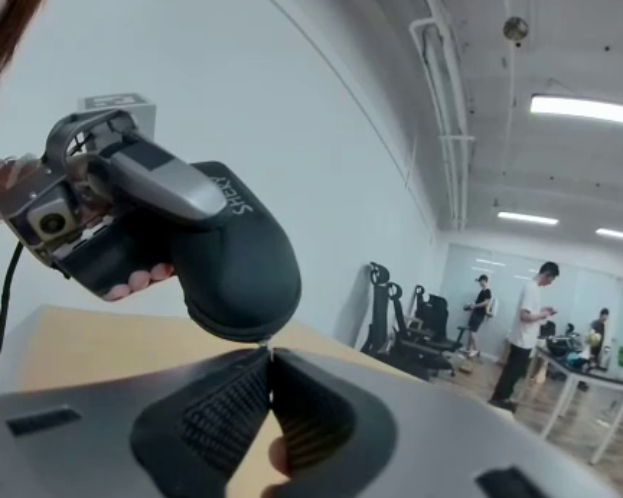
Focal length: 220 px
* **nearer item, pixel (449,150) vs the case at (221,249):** the case at (221,249)
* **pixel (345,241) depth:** 1.4 meters
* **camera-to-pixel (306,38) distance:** 0.9 meters
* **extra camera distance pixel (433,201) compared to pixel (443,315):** 1.1 meters
